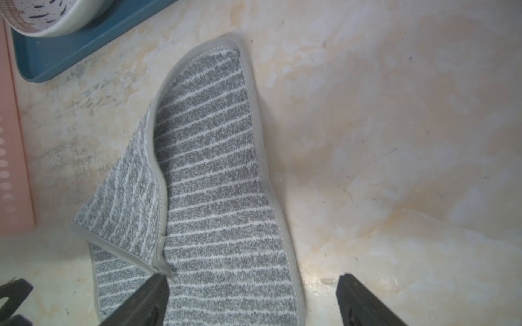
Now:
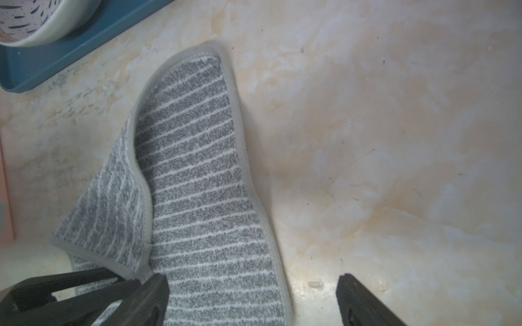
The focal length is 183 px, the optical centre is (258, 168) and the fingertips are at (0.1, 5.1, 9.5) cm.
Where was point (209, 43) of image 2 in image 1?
[228, 36]
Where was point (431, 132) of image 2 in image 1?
[457, 134]
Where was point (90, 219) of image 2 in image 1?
[106, 208]
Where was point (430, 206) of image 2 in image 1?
[451, 209]
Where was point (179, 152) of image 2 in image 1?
[195, 146]
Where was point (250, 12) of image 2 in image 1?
[271, 5]
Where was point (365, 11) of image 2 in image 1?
[393, 5]
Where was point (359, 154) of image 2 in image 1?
[380, 154]
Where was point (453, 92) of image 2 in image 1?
[482, 92]
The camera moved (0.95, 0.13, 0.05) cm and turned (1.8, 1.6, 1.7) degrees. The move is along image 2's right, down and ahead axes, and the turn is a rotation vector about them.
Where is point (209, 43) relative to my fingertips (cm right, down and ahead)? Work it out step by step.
In image 1: (228, 36)
Lens distortion: small
Without the rotation = (228, 36) rotated by (-1.8, -1.6, -1.7) degrees = (220, 45)
Disparity in x = 220 - 209 = 11 px
Pixels from centre = 220 - 258 = -38 px
Depth = (focal length × move right - pixels from centre × move ahead) / disparity = (183 × 0.95 - (-38) × 0.05) / 11 = (173.85 - (-1.9)) / 11 = 175.75 / 11 = 16.0 cm
Right of the camera ≈ -4.3 cm
Down from the camera ≈ -10.3 cm
Offset = (right, down, depth) - fingertips = (-4.3, -10.3, 16.0) - (0.1, 5.1, 9.5) = (-4.4, -15.4, 6.5) cm
If I closed now, would that point be between the fingertips? no
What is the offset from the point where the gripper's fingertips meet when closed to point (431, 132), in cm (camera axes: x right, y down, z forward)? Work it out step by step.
In image 1: (457, 134)
Lens distortion: small
Without the rotation = (457, 134) rotated by (-1.8, -1.6, -1.7) degrees = (444, 135)
Disparity in x = 444 - 431 = 13 px
Pixels from centre = 444 - 258 = 186 px
Depth = (focal length × move right - pixels from centre × move ahead) / disparity = (183 × 0.95 - 186 × 0.05) / 13 = (173.85 - 9.3) / 13 = 164.55 / 13 = 12.7 cm
Right of the camera = (x - centre x) × depth / focal length = (431 - 258) × 12.7 / 183 = 12.0 cm
Down from the camera = (y - centre y) × depth / focal length = (132 - 168) × 12.7 / 183 = -2.5 cm
Offset = (right, down, depth) - fingertips = (12.0, -2.5, 12.7) - (0.1, 5.1, 9.5) = (11.9, -7.6, 3.2) cm
If I closed now, would that point be between the fingertips? no
